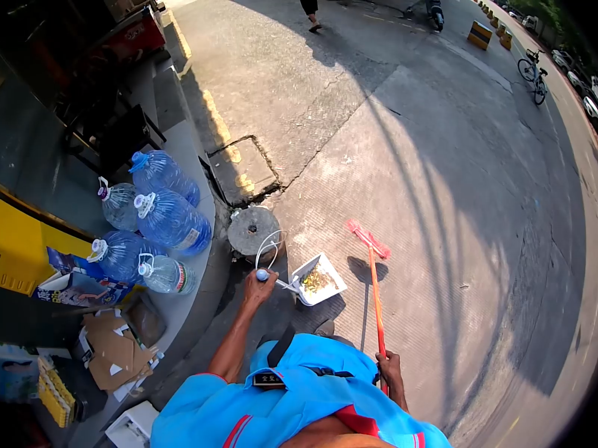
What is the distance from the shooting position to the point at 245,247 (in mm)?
1145

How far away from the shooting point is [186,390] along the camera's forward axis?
0.238m

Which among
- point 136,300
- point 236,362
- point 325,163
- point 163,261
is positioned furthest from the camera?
point 325,163

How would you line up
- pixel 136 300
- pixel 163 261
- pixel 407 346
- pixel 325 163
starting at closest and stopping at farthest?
pixel 163 261
pixel 136 300
pixel 407 346
pixel 325 163

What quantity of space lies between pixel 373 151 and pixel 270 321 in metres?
1.437

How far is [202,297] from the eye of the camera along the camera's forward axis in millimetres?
1112

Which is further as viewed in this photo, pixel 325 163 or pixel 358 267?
pixel 325 163

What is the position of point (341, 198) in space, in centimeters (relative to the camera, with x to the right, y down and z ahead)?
(28.9, -17.3, 155.6)

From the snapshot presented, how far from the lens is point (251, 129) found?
1772mm

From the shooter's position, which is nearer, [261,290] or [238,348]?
[238,348]

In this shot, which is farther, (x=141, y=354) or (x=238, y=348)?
(x=141, y=354)

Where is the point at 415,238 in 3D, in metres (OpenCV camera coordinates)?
(0.814, 0.102, 1.450)

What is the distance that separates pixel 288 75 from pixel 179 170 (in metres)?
1.645

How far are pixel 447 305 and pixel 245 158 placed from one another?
1813mm

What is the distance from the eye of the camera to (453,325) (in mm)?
1194

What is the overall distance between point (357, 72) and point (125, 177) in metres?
2.313

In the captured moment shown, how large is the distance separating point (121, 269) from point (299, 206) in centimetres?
117.5

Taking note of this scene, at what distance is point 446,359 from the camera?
1.124m

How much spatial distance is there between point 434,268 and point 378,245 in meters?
0.499

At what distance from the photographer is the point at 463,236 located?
1.411m

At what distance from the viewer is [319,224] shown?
1.553 meters

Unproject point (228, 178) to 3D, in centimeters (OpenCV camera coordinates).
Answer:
(-52.1, -33.8, 163.3)

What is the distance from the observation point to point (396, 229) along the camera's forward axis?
4.844 feet
